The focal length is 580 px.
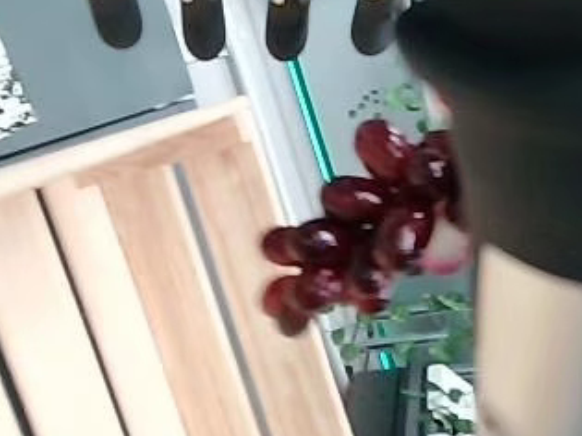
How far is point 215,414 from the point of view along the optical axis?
446 mm

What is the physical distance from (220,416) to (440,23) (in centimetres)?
42.5

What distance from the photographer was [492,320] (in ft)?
0.266

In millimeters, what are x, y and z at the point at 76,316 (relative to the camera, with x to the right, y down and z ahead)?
(-142, 65, 378)

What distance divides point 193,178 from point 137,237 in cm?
6.4

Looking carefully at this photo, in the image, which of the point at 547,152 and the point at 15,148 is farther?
the point at 15,148

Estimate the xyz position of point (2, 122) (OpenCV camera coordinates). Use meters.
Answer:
(-0.193, -0.064, 0.380)

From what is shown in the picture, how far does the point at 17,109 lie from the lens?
395 mm

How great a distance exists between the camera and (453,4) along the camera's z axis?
0.061 meters

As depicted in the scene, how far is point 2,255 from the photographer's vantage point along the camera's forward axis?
0.335 meters

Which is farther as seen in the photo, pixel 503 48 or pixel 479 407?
pixel 479 407

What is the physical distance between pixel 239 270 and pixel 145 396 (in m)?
0.117

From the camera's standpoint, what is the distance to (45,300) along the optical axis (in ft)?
1.172

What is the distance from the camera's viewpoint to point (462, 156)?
71 millimetres

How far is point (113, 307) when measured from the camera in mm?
413

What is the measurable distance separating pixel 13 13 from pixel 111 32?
1.036 feet

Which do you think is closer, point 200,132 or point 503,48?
point 503,48
